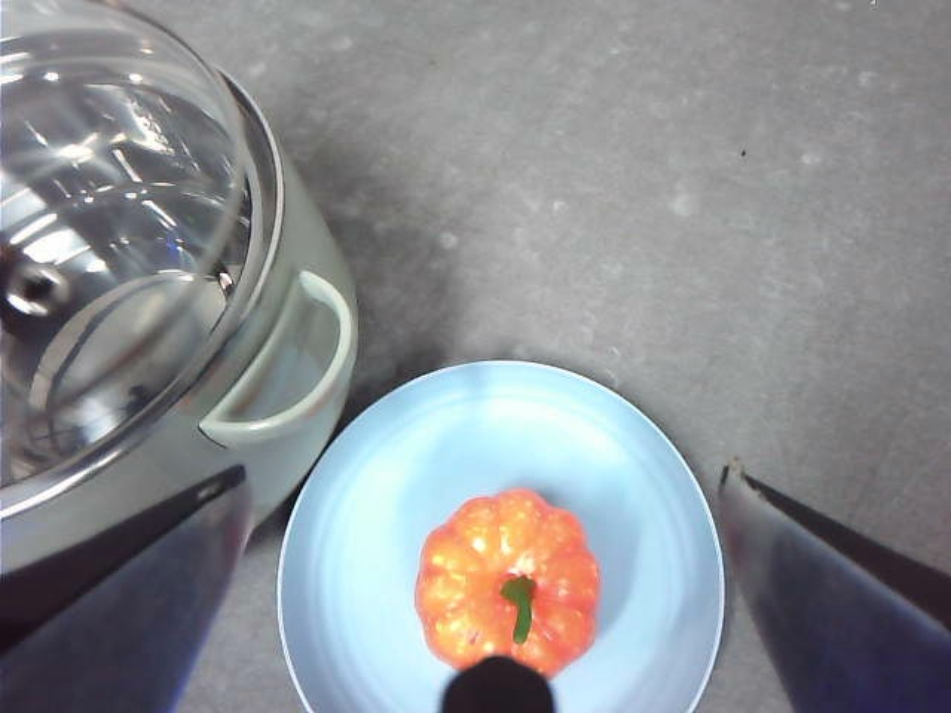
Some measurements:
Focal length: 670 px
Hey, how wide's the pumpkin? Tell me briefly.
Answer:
Somewhere near 7.4 centimetres.
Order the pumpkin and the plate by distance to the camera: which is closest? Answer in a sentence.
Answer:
It looks like the pumpkin is nearer.
